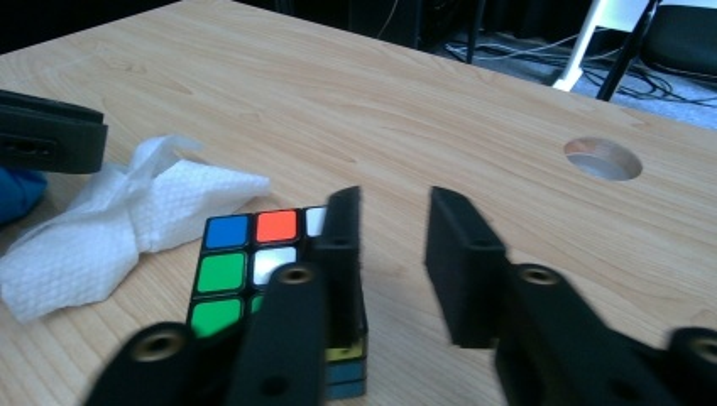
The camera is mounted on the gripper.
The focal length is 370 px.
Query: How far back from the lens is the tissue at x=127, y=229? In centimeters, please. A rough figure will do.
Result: 18 centimeters
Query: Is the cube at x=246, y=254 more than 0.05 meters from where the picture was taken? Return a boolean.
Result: True
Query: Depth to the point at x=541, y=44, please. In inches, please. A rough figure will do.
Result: 69 inches
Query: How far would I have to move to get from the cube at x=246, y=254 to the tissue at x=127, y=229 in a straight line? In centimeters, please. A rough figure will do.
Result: 10 centimeters
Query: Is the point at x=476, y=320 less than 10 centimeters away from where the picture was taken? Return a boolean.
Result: True
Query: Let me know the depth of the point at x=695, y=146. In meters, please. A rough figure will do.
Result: 0.27 meters
